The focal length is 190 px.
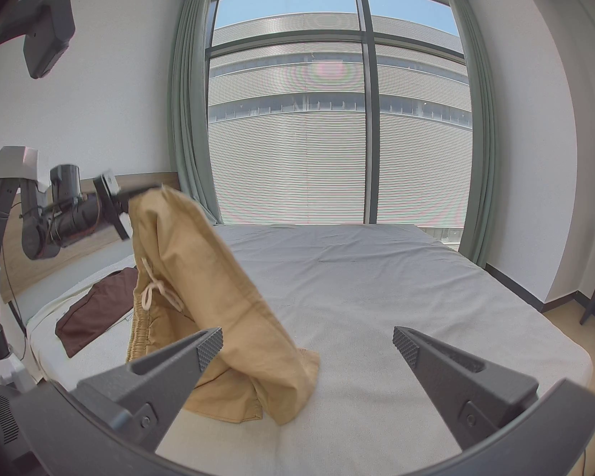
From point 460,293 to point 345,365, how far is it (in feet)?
1.621

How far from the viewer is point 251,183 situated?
59.12 inches

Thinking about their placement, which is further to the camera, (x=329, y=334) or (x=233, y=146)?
(x=233, y=146)

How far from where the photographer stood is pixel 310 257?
2.820 ft

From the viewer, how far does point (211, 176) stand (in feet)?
4.614

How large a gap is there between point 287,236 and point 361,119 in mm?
1132

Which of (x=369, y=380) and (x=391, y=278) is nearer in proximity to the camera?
(x=369, y=380)

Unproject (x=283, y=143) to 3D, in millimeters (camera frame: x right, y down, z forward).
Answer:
(-120, -759, 1397)

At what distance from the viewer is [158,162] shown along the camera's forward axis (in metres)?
1.244

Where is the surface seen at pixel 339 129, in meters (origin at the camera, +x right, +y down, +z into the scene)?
(0.333, -0.876, 1.346)

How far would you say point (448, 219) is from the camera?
4.339 ft

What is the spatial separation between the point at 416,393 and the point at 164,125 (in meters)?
2.110

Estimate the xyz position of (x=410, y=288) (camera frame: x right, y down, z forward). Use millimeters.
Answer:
(384, 174, 562)

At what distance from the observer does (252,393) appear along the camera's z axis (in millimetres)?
236

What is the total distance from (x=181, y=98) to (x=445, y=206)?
237.9 cm

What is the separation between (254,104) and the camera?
1307 mm

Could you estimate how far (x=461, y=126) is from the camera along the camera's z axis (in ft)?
3.527

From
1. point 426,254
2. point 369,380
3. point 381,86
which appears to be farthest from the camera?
point 381,86

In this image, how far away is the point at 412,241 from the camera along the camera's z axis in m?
1.000

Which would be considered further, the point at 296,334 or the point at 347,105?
the point at 347,105

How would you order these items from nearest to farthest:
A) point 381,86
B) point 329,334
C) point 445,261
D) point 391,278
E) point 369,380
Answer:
point 369,380, point 329,334, point 391,278, point 445,261, point 381,86

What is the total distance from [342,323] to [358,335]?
56 mm

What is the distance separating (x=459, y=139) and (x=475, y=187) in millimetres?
437
